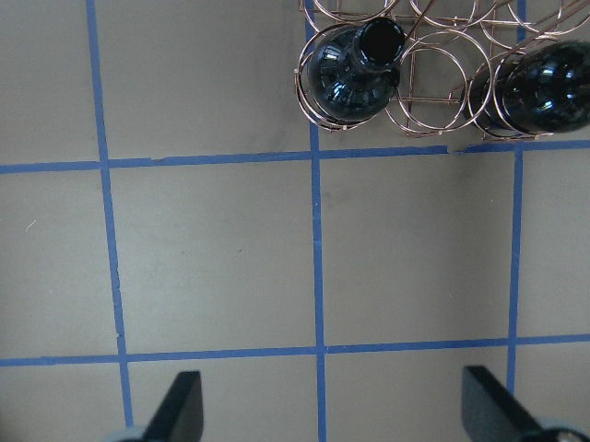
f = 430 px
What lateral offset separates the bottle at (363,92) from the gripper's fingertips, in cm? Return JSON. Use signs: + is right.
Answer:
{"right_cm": 4}
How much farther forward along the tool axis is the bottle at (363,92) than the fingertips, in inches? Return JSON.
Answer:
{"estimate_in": 6}
